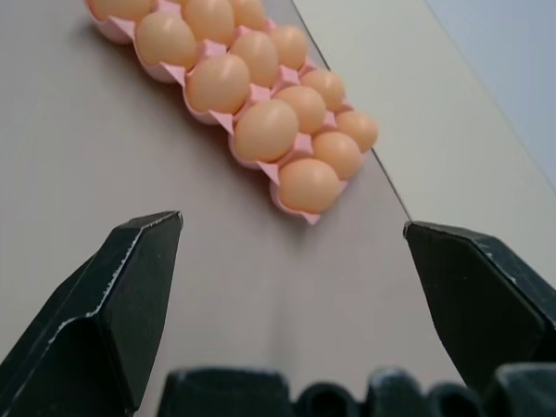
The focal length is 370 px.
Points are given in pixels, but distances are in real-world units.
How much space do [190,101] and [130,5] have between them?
76 mm

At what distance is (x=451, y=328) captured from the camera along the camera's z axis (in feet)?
0.272

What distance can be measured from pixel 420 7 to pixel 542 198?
38.8 cm

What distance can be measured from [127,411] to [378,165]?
330mm

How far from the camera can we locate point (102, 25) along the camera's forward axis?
24.0 centimetres

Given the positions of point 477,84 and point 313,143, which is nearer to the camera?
point 313,143

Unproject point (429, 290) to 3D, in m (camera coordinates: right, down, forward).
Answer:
(0.039, 0.021, 0.094)

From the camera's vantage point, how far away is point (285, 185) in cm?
24.6

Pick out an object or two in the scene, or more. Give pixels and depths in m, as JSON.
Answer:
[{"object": "carton", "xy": [297, 150], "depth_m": 0.262}]

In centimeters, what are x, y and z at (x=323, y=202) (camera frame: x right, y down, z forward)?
(3.1, -0.4, 24.6)

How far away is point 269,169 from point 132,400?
188mm

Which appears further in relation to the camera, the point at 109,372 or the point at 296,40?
the point at 296,40

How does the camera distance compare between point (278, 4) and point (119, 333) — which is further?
point (278, 4)

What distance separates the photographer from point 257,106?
0.246 m

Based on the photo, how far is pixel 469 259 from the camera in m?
0.073

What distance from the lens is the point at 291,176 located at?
0.808 feet

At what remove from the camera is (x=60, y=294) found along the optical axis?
0.060m

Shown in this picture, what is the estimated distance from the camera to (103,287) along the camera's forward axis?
0.060 meters
